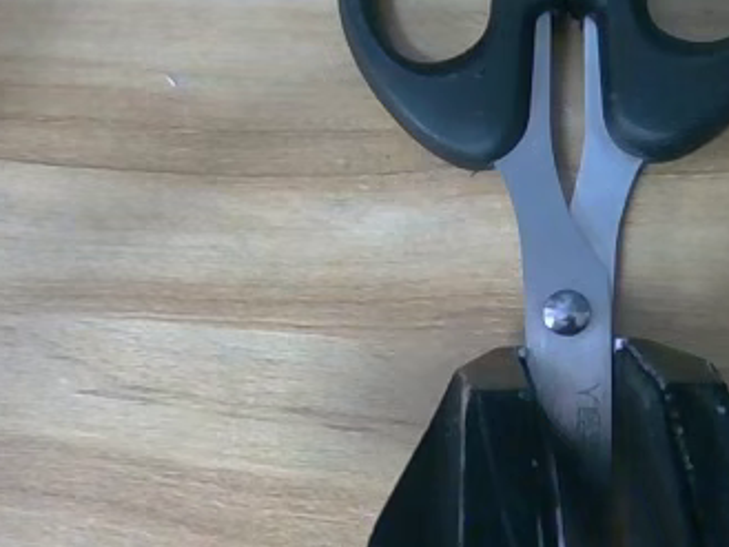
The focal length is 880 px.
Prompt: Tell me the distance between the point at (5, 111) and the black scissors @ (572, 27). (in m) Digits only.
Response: 0.091

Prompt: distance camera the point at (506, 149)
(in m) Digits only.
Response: 0.115

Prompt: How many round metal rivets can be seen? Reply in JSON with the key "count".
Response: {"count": 1}

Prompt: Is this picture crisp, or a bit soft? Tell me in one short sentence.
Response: The picture is a bit soft, with fine details slightly blurred.

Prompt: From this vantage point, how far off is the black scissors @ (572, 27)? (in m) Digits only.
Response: 0.122

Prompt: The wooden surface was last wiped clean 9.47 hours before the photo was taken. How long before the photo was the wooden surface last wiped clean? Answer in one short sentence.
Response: It was last wiped clean 9.47 hours before the photo.

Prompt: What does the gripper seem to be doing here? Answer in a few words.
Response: Gripping a cutting tool

